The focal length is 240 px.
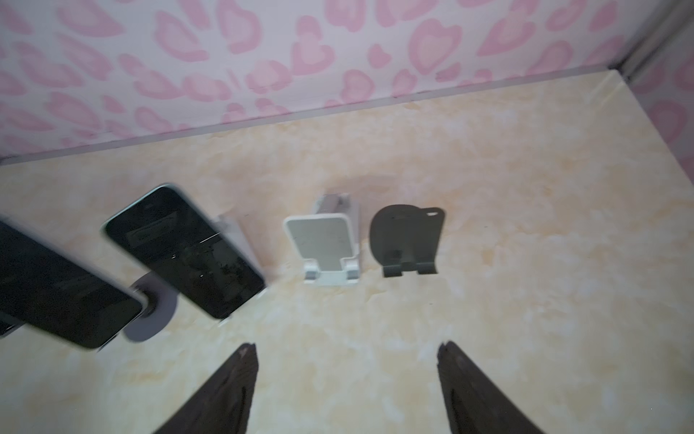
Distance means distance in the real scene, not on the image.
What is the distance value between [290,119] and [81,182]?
39.0 centimetres

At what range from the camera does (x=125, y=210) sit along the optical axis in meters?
0.207

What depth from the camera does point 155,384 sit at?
0.946 feet

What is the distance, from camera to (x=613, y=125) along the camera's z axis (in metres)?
0.324

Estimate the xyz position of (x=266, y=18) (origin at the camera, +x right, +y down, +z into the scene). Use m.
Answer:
(-0.100, -0.241, 0.314)

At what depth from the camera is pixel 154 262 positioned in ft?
0.758

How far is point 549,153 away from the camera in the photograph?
323 mm

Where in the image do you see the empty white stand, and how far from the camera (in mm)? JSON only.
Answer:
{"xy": [327, 240], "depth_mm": 249}

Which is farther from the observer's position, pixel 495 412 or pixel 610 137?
pixel 610 137

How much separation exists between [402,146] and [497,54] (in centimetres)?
19.3

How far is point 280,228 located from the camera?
34.0 centimetres

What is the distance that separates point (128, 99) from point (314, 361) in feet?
1.616

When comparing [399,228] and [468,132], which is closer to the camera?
[399,228]

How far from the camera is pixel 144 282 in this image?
340 millimetres

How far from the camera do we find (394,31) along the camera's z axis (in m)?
0.332

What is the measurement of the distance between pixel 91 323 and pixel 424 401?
13.84 inches

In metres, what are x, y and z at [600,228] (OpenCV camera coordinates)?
(0.296, 0.011, 0.279)

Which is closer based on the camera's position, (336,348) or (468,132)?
(336,348)
